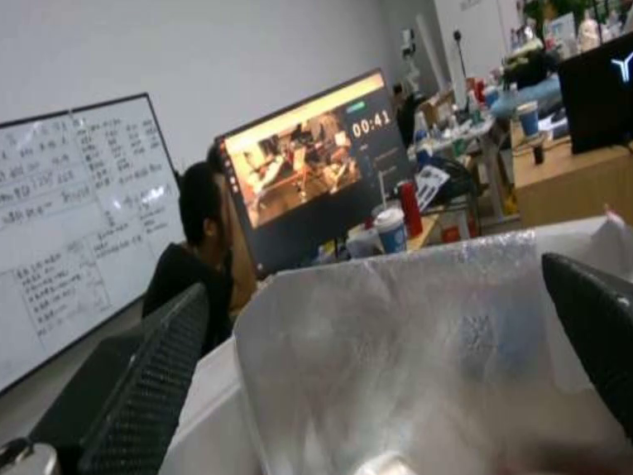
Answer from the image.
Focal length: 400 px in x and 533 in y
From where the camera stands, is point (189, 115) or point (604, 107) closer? point (604, 107)
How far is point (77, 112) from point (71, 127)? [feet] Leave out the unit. 0.3
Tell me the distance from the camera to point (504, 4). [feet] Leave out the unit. 14.9
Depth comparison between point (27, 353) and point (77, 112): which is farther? point (77, 112)
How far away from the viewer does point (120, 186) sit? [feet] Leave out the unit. 8.0
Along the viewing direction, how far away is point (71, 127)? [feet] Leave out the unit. 7.5
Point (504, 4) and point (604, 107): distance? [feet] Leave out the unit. 12.8
